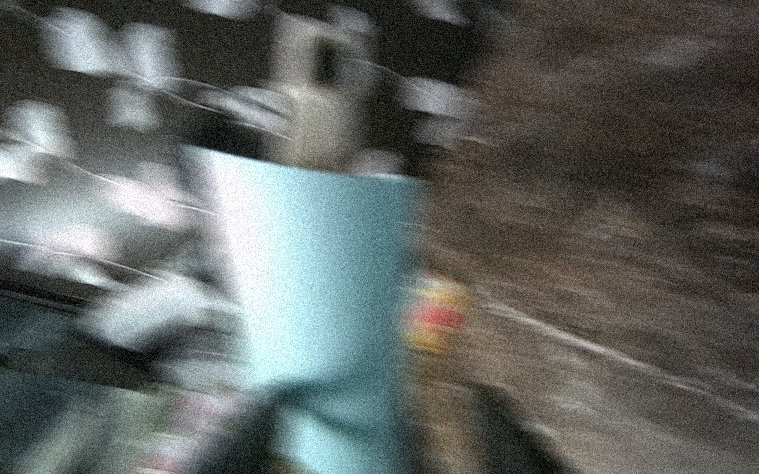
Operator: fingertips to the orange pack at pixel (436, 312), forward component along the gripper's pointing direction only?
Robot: 24.8 cm along the approach axis.
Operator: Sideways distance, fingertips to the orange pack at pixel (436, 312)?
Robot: 8.7 cm to the right, more or less.
